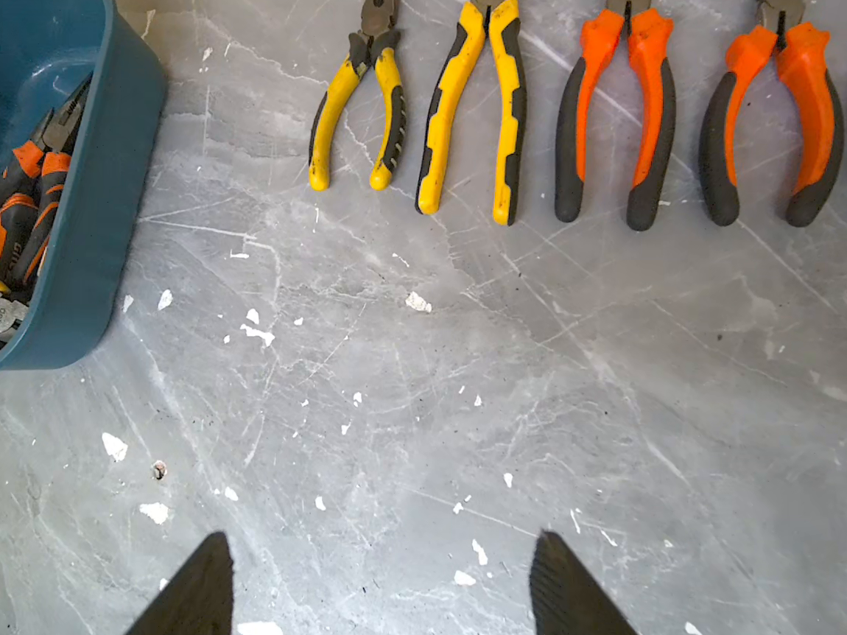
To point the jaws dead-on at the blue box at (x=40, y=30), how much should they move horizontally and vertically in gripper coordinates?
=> The sideways and vertical offset from the gripper's axis to the blue box at (x=40, y=30) is 254 millimeters to the left and 76 millimeters up.
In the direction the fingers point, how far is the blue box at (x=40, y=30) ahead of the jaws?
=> Projected onto the approach axis, the distance from the fingertips to the blue box comes to 349 millimeters.
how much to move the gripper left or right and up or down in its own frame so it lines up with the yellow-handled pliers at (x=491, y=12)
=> In the end effector's frame, pointing the fingers straight at the yellow-handled pliers at (x=491, y=12) calls for a shift of 67 millimeters to the right and 87 millimeters up.
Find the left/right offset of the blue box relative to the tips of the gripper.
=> Laterally, the blue box lies away from the gripper tips by 254 millimeters to the left.
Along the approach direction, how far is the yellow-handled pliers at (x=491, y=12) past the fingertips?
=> The remaining forward travel before the fingers are even with the yellow-handled pliers at (x=491, y=12) is 259 millimeters.
